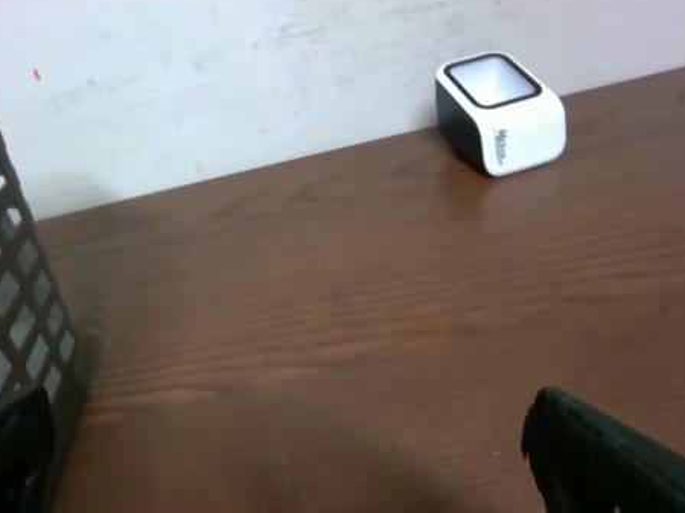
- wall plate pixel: not in view
- scanner pixel: (500, 114)
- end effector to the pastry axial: can't see any pastry
